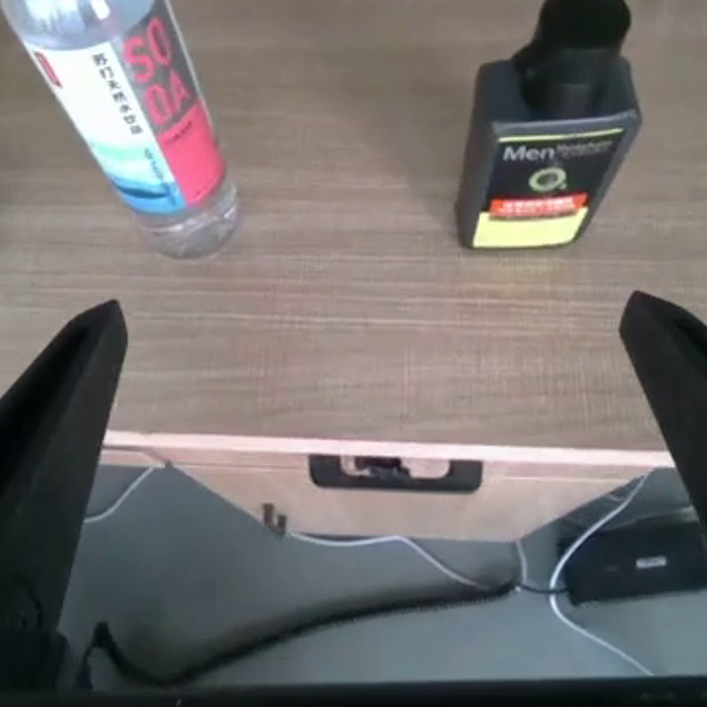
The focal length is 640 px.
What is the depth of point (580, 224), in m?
0.311
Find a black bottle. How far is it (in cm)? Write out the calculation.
Position in the image: (554, 116)
Edge pixels: (475, 112), (634, 138)
Apparent size = √((634 − 475)² + (138 − 112)²) = 161 px
True size ≈ 6.4 cm
Depth = focal length × true size / apparent size = 640 × 6.4 / 161 = 25.4 cm
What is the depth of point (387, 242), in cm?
34.8
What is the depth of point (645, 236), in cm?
33.1
